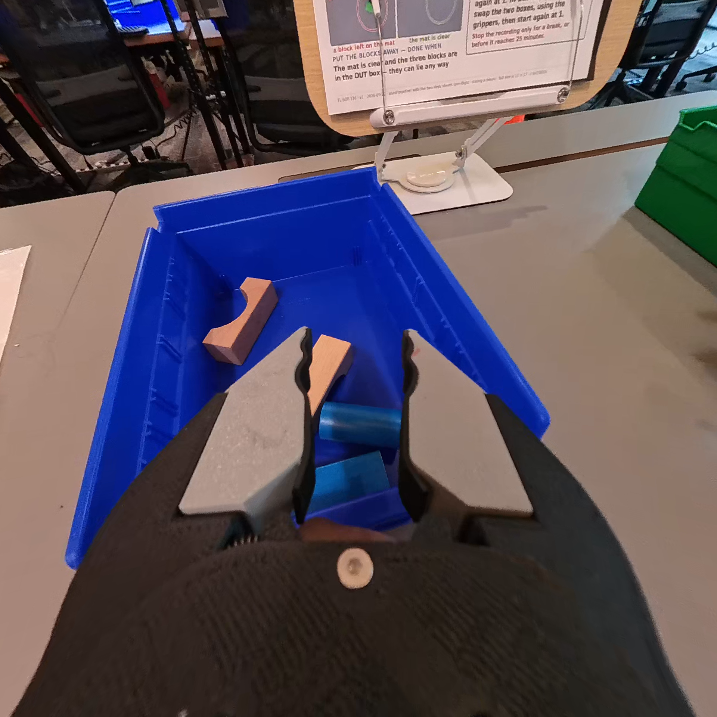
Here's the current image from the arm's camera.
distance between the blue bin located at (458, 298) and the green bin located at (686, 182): 384mm
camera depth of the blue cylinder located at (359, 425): 219mm
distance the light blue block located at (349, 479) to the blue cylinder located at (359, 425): 37mm
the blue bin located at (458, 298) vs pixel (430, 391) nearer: pixel (430, 391)
